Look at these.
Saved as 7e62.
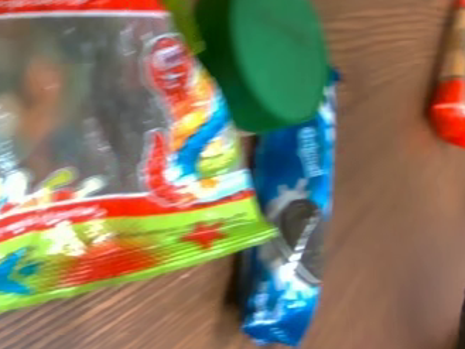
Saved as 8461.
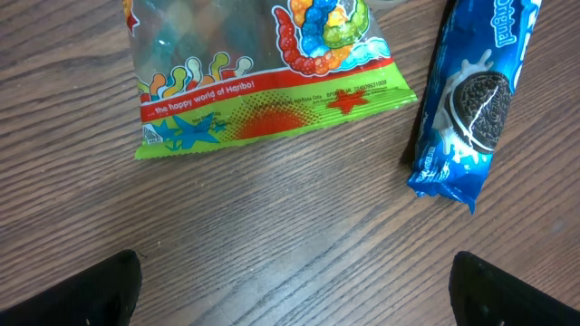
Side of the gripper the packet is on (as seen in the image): right
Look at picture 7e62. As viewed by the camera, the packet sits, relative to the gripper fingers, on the left.
